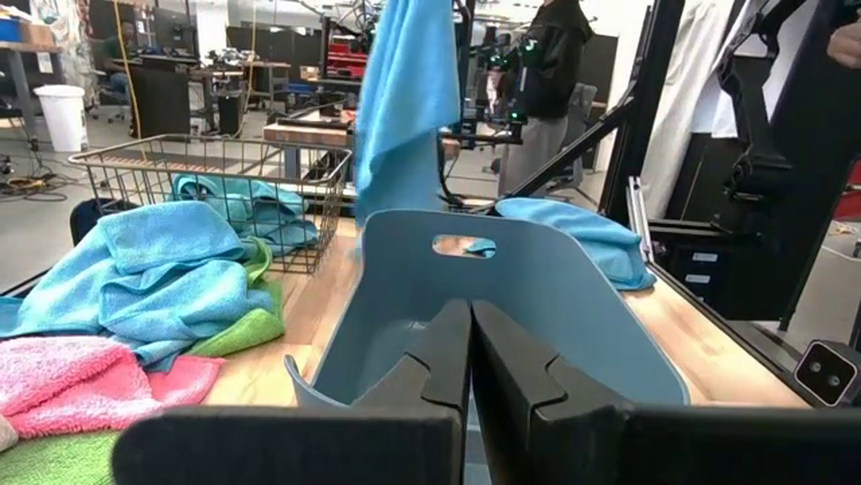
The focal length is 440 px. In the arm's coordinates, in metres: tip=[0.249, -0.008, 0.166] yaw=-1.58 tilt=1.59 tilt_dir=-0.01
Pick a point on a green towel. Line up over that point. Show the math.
Green towel: pixel (63, 460)
Going straight down, the gripper lands: below the picture
Offset right in the picture ~ -0.198 m
Offset up in the picture ~ 0.083 m
Picture right, in the arm's axes = (cos(yaw), sin(yaw)) = (cos(-1.58), sin(-1.58)) = (-0.009, -1.000)
Picture up, in the arm's axes = (-sin(yaw), cos(yaw)) = (1.000, -0.009)
Move = offset right * picture right + offset up * picture up = -0.198 * (-0.009, -1.000) + 0.083 * (1.000, -0.009) = (0.085, 0.197) m
Goal = tip + move = (0.249, -0.008) + (0.085, 0.197) = (0.334, 0.189) m
Distance to move = sqrt(0.085**2 + 0.197**2) = 0.215 m
Lined up before the move (within 0.02 m)? 0.215 >= 0.02, so no
